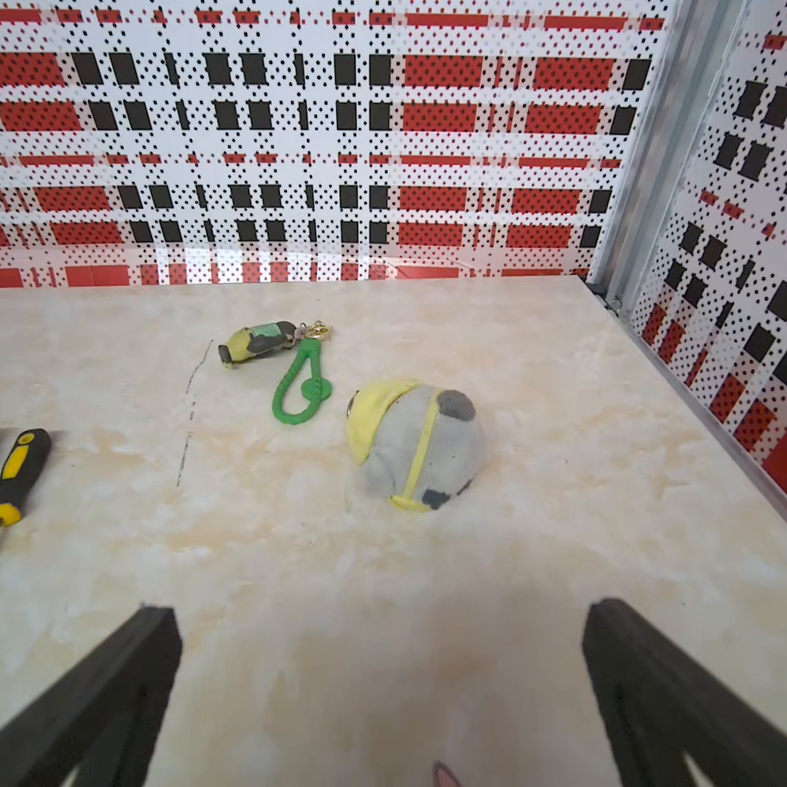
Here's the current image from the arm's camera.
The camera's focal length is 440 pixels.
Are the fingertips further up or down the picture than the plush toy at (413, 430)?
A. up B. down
B
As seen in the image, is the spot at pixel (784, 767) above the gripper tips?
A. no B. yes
A
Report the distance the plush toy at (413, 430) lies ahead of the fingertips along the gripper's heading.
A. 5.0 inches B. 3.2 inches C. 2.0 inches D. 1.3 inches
A
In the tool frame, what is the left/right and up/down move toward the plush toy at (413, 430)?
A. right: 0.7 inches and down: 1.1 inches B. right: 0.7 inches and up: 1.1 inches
A
